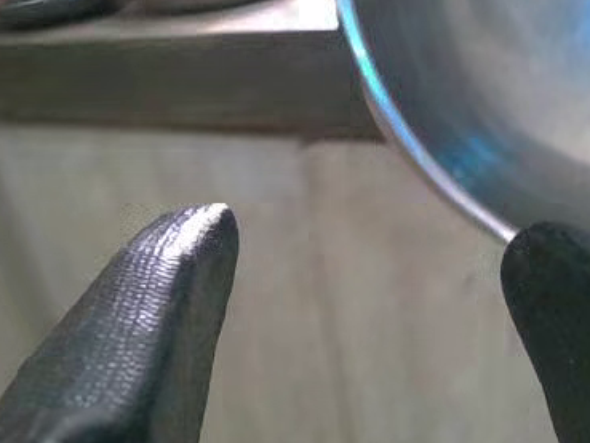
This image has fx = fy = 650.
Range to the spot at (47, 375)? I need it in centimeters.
6.3 centimeters
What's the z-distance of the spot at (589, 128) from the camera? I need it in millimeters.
168 millimeters
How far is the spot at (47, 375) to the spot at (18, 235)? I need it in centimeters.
82.0 centimeters
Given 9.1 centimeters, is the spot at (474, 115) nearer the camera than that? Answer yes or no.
no
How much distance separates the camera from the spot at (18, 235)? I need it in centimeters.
81.9 centimeters
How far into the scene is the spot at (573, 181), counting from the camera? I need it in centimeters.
16.2 centimeters
